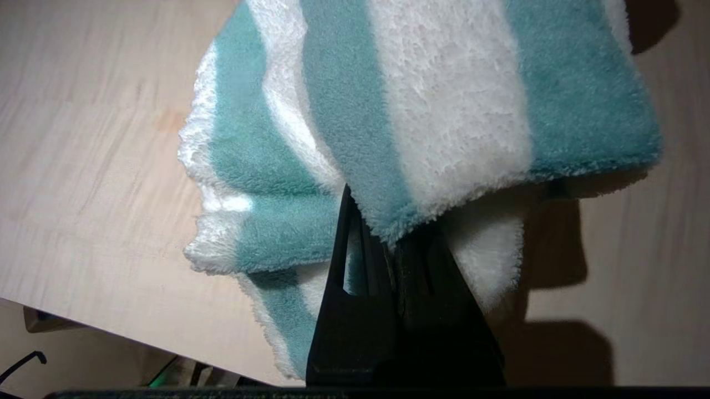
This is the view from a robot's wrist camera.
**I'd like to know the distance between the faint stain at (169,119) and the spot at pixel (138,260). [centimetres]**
About 13.9 centimetres

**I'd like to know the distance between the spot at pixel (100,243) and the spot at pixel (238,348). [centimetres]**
About 17.3 centimetres

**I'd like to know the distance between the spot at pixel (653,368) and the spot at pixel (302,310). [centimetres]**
About 21.6 centimetres

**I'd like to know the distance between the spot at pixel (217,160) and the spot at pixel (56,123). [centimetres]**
About 34.8 centimetres

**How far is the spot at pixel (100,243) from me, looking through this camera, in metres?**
About 0.329 metres

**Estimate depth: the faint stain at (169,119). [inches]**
About 13.9 inches

